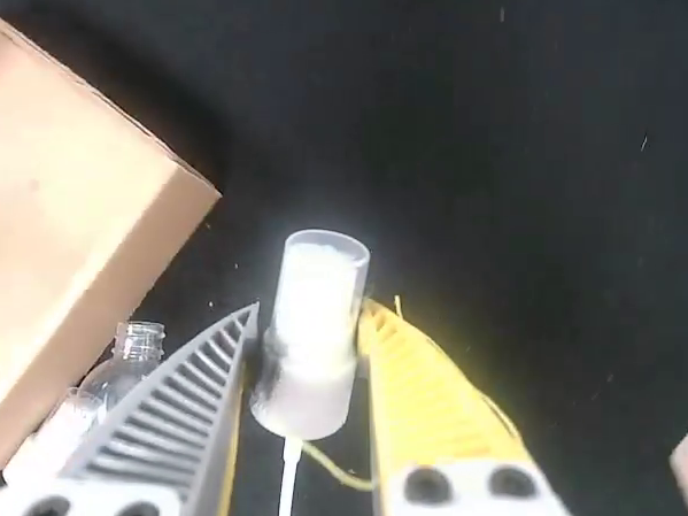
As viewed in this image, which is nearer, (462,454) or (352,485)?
(462,454)

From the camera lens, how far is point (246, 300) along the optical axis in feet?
0.799

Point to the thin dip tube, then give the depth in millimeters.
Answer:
(287, 490), 229 millimeters

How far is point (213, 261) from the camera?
0.812 ft

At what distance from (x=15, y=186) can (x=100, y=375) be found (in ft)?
0.407

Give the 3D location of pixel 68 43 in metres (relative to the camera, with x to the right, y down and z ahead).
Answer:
(-0.146, -0.114, 0.273)

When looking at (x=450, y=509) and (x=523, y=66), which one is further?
(x=523, y=66)

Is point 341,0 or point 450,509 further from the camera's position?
point 341,0

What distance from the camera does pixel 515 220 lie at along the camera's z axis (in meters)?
0.234

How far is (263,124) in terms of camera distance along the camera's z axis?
25.3 centimetres

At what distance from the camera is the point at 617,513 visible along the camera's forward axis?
0.708 feet

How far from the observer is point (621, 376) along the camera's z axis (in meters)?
0.221

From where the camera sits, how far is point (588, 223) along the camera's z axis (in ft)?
0.755

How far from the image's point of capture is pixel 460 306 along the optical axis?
0.762 feet

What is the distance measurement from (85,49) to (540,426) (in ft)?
0.940

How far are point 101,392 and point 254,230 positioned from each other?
94 mm

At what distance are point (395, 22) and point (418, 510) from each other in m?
0.231

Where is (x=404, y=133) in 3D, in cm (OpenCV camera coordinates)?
(2.9, -5.8, 24.5)
